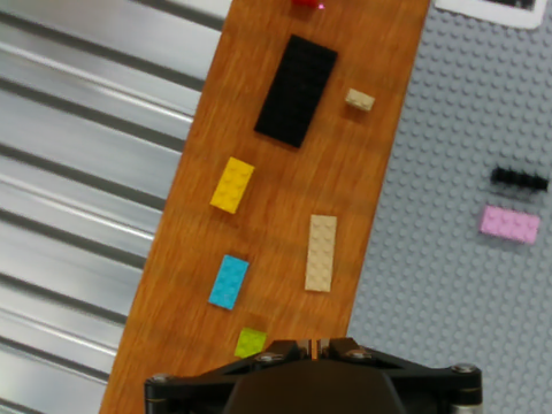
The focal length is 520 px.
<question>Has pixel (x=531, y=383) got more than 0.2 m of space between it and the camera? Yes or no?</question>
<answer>yes</answer>
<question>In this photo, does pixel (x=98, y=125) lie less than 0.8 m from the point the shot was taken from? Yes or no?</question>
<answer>yes</answer>
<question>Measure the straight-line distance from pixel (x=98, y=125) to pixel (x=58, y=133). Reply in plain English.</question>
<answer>The Euclidean distance from pixel (x=98, y=125) to pixel (x=58, y=133) measures 0.027 m.</answer>
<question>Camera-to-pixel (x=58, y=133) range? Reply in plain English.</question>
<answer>From the viewpoint of this photo, pixel (x=58, y=133) is 0.352 m away.</answer>
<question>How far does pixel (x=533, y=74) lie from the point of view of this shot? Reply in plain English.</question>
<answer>Pixel (x=533, y=74) has a depth from the camera of 0.314 m.</answer>
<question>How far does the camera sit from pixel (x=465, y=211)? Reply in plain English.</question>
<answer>The z-distance from the camera to pixel (x=465, y=211) is 0.320 m.</answer>
